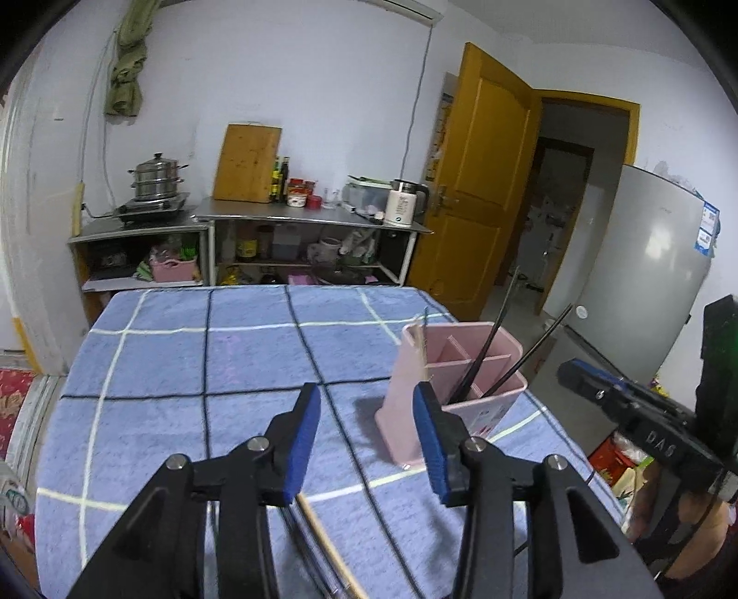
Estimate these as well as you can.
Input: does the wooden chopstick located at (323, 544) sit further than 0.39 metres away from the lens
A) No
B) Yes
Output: A) No
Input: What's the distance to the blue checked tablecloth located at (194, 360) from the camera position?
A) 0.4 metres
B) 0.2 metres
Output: A) 0.4 metres
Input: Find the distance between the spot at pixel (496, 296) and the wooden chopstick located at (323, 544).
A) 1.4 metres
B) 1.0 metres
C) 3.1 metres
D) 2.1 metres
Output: C) 3.1 metres
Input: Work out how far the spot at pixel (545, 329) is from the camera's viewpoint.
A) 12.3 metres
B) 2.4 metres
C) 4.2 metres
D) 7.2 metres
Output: B) 2.4 metres
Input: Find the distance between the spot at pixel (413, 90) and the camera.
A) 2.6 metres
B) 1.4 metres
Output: B) 1.4 metres
